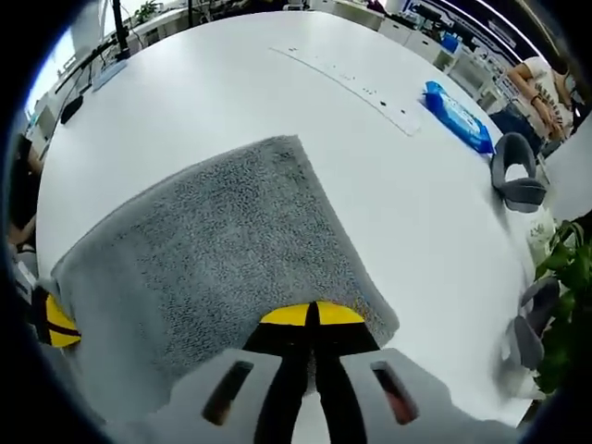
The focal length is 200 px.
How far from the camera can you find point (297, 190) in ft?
0.452

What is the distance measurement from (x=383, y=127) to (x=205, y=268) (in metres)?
0.231

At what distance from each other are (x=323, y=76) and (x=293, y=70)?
0.144ft

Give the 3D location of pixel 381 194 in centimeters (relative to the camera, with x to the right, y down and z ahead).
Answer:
(6.8, -1.9, 16.6)

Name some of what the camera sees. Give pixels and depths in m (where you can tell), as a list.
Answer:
- towel (213, 259): 0.110 m
- blue packet (461, 117)
- green plant (564, 314)

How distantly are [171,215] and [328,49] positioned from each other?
0.405 m

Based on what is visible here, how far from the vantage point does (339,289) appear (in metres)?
0.117

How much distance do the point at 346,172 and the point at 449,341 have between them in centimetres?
19.9

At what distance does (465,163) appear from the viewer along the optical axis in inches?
8.81

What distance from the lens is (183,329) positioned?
92mm

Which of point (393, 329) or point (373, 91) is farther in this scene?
point (373, 91)

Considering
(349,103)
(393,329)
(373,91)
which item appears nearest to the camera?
(393,329)

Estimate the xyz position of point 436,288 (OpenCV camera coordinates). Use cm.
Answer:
(12.0, 6.6, 14.2)

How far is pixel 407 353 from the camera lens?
0.382 feet

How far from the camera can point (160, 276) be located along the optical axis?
10.0 centimetres

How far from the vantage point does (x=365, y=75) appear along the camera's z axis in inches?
10.20

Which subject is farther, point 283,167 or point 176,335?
point 283,167

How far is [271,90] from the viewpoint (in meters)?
0.199
